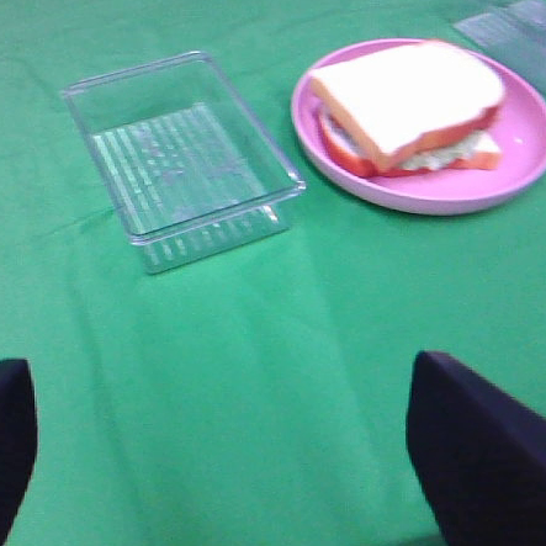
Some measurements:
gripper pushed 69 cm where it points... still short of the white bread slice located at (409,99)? No.
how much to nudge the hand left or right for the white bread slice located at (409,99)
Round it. 16 cm right.
